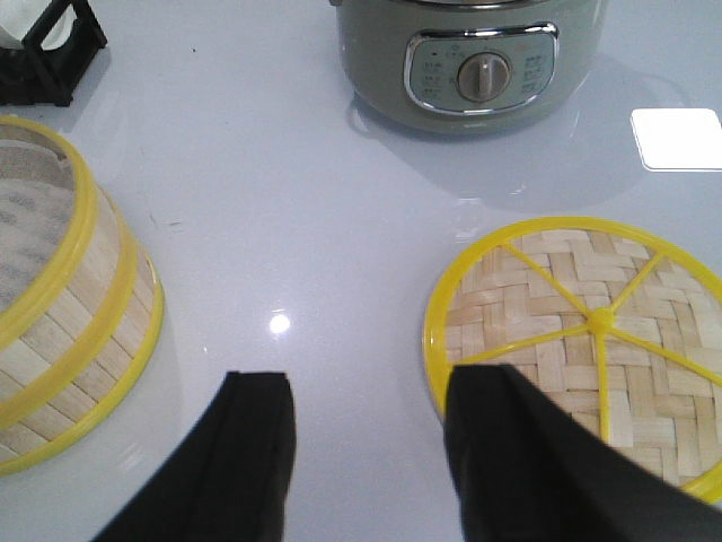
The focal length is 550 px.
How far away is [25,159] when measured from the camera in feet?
1.334

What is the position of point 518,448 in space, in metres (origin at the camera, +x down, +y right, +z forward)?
(0.030, 0.025, 0.087)

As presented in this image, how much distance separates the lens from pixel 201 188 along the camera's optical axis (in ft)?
1.704

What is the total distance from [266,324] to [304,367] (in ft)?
0.157

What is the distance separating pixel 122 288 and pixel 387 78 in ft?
0.910

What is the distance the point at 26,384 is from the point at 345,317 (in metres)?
0.211

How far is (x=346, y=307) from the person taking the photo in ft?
1.413

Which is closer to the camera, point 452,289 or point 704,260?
point 452,289

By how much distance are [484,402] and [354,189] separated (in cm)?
41.6

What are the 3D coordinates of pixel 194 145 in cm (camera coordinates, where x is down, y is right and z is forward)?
(-11.2, -16.2, 55.6)

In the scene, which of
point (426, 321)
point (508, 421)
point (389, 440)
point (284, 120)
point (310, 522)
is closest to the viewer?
point (508, 421)

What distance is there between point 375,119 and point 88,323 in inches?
13.12

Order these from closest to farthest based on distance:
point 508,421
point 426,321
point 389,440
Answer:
point 508,421
point 389,440
point 426,321

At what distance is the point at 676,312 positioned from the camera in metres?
0.372

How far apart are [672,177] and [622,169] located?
4.1 centimetres

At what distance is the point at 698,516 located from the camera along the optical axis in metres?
0.066

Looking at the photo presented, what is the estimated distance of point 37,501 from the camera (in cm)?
36.0

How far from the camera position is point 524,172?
50.2 cm

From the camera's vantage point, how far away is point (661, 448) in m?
0.326

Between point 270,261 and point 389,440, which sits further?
point 270,261

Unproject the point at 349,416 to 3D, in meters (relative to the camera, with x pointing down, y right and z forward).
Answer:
(0.108, -0.006, 0.379)

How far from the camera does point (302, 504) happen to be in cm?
34.8
